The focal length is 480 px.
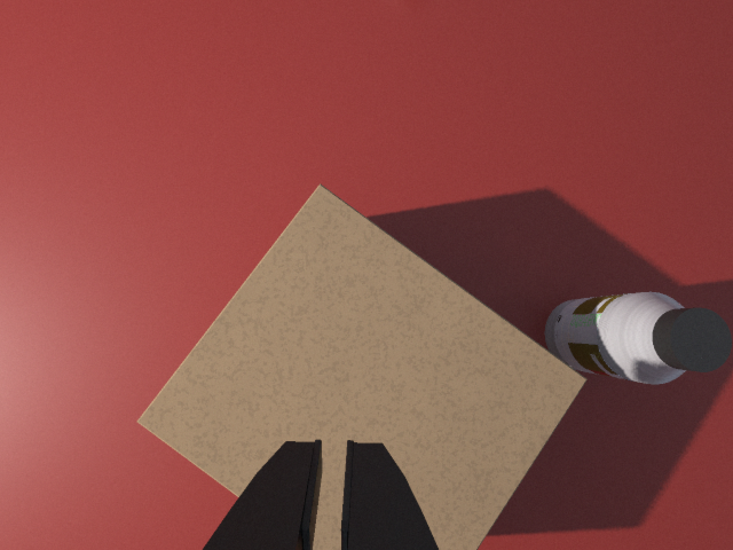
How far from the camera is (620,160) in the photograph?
35.2cm

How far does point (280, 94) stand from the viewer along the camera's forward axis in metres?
0.341

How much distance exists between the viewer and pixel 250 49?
34.3 cm

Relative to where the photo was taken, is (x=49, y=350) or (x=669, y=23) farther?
(x=669, y=23)

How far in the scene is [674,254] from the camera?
0.347 meters

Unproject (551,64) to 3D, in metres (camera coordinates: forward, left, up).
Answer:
(0.356, -0.138, 0.156)

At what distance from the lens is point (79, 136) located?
0.330m

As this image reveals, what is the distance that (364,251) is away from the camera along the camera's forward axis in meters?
0.237

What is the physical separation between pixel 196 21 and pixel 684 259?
39.1cm

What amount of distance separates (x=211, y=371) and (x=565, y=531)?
0.261 metres

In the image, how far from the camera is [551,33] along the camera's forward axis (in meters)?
0.359

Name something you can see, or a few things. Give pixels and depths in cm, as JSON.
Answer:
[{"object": "bottle", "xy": [637, 337], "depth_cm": 24.3}, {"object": "box", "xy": [367, 376], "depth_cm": 23.1}]

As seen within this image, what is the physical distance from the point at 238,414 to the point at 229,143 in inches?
7.69

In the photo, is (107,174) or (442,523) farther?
(107,174)

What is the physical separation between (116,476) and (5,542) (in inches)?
3.01

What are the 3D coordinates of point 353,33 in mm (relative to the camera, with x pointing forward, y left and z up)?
(349, 10, 176)

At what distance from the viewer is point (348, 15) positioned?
1.150 feet

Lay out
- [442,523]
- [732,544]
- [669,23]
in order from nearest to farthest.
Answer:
[442,523] → [732,544] → [669,23]
